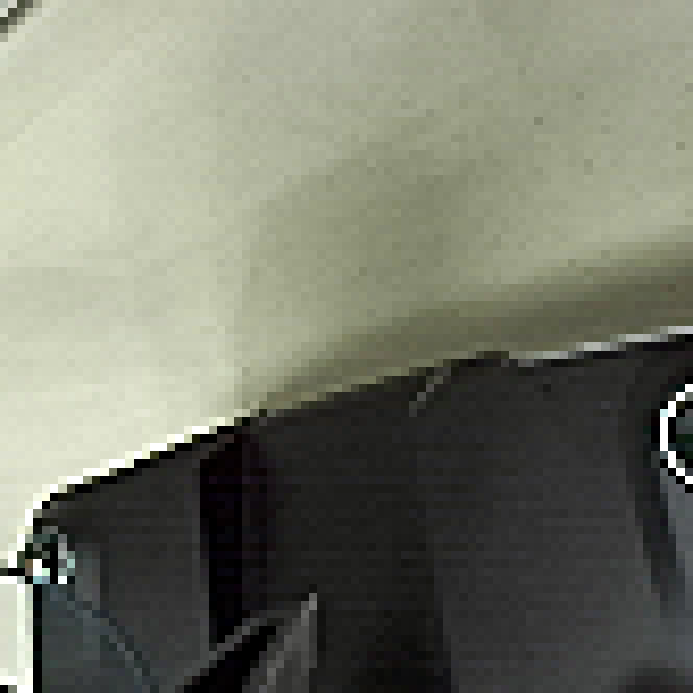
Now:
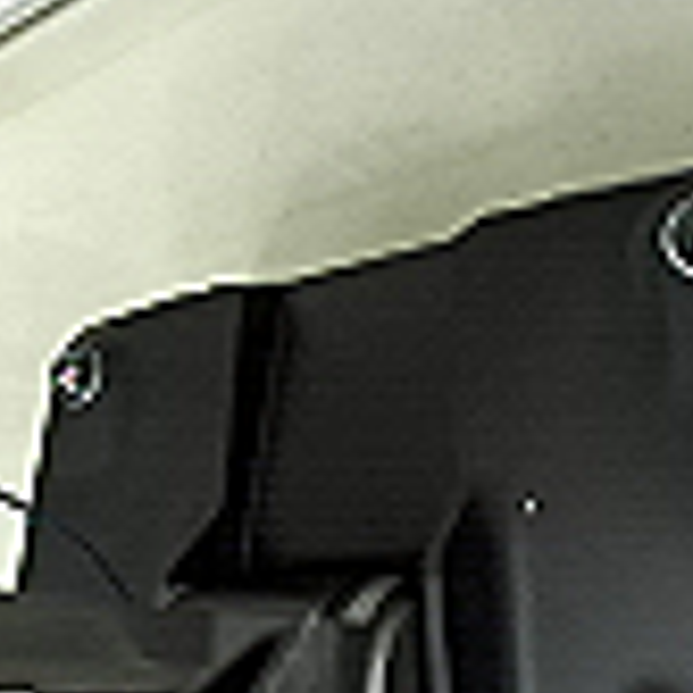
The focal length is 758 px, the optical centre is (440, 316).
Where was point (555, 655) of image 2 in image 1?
out of view
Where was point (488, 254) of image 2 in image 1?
[453, 438]
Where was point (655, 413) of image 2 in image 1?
[672, 658]
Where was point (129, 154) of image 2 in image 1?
[85, 215]
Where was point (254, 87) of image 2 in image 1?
[197, 129]
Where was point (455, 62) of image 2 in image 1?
[407, 83]
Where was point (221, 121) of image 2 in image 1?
[170, 171]
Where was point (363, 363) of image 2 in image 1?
[341, 532]
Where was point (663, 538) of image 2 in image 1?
out of view
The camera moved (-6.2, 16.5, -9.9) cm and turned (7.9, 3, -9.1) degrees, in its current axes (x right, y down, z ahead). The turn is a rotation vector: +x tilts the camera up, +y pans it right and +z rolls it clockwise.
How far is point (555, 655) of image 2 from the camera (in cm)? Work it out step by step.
Match in image 1: out of view, so can't triangulate
Depth ≈ 41.0 cm
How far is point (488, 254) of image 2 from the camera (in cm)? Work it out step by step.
Match in image 1: (453, 438)
Lens distortion: small
Corrected for the turn = (453, 438) rotated by (-7.9, -3, 9.1) degrees = (385, 545)
Shift in y = 545 - 254 = 291 px
Pixels from centre = 545 - 316 = 229 px
Depth = (focal length × move down - pixels from centre × move ahead) / shift = (758 × 16.5 - 229 × (-9.9)) / 291 = (12507 - (-2267.1)) / 291 = 14774.1 / 291 = 50.8 cm
